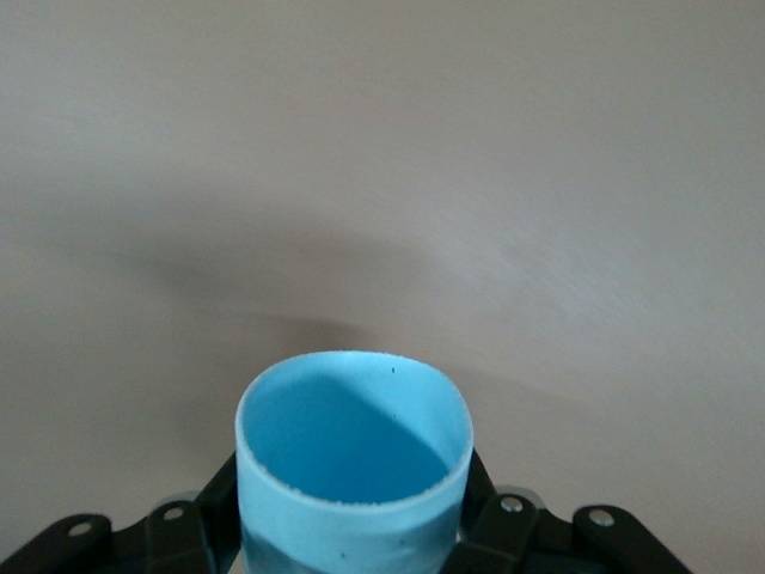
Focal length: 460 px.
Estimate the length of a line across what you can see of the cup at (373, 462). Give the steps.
Physical size ≈ 5.7 cm
Edges: (237, 462), (469, 462)
Apparent size = 469 − 237 = 232 px
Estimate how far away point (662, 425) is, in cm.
23.3
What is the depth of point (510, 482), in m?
0.235
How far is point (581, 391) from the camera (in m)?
0.231
